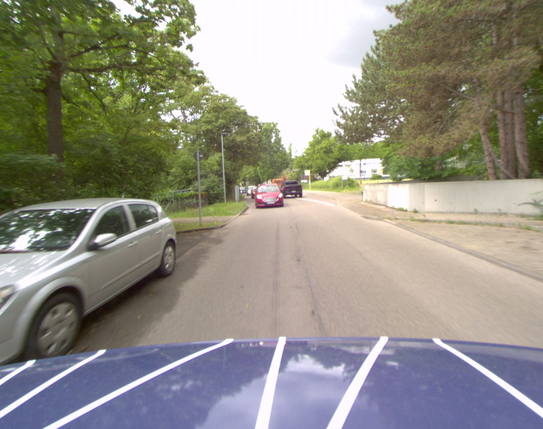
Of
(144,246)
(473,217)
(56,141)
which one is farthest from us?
(473,217)

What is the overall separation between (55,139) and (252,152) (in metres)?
22.8

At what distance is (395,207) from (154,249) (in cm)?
1075

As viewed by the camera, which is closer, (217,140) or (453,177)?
(453,177)

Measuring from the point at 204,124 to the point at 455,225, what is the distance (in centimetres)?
2467

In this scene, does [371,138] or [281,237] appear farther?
[371,138]

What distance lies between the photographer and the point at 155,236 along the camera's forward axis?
5176 millimetres

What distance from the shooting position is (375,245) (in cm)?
767

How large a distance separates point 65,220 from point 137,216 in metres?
1.08

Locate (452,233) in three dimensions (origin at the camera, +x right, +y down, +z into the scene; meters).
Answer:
(5.11, 0.52, 8.35)

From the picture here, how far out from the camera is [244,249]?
812 cm

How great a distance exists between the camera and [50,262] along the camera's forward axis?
3.29m

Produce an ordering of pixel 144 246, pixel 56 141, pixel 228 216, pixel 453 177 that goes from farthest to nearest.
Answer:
pixel 453 177, pixel 228 216, pixel 56 141, pixel 144 246

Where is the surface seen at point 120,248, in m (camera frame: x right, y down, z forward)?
(-1.98, 0.43, 4.12)

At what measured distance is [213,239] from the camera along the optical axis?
9857mm

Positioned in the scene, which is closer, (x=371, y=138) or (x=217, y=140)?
(x=371, y=138)

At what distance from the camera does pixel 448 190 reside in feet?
34.2

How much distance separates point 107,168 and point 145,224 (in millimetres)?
5405

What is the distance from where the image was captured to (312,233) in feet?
32.5

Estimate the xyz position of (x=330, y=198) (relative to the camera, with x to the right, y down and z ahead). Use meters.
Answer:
(5.19, -1.39, 25.90)

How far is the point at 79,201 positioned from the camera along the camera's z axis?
7.93m

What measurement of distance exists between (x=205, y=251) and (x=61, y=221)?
443cm

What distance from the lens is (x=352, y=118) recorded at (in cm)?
2518
